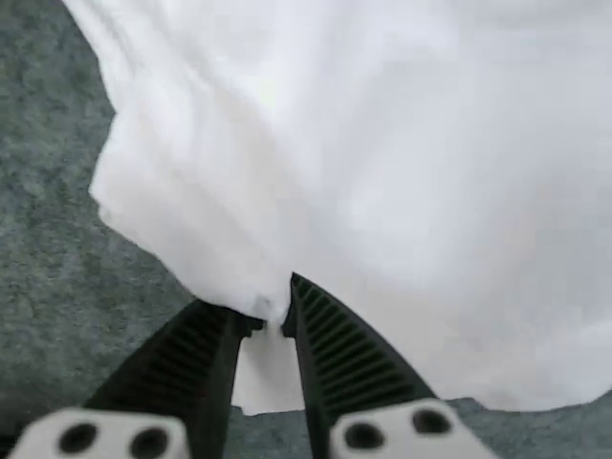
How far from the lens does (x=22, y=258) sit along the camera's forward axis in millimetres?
166

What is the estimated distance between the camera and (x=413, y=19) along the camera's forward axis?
0.408 ft

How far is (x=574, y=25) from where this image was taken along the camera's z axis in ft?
0.395

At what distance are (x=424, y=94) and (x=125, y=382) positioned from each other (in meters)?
0.111

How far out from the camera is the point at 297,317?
4.33 inches

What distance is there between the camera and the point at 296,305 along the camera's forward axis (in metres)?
0.114

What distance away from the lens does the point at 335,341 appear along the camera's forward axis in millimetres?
99

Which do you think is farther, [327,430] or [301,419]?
[301,419]

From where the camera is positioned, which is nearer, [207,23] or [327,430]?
[327,430]

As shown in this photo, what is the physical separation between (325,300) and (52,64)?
0.109 meters

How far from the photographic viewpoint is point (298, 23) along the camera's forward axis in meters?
0.121

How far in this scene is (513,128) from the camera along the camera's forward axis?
13.6cm

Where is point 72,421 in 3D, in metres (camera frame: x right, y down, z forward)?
(-0.039, 0.034, 0.074)

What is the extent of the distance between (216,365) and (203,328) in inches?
0.52

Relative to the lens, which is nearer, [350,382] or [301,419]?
[350,382]

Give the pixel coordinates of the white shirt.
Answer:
(363, 163)

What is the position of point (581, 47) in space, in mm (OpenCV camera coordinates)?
(79, -50, 122)
